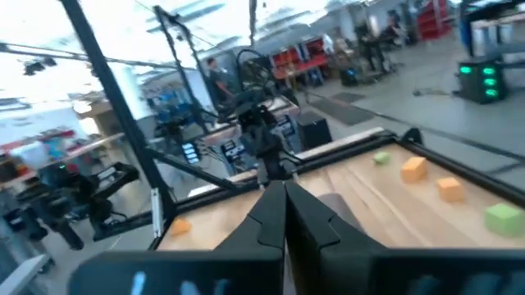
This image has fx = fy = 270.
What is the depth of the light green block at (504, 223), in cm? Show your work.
Actual span: about 4.4 cm
Endpoints: (504, 204), (504, 235)
Span in the image = 235 - 204 = 31 px
Depth = focal length * actual span / span in the image = 270 * 4.4 / 31 = 38.3 cm
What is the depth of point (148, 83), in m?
4.295
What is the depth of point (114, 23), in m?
4.106
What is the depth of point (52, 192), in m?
0.730
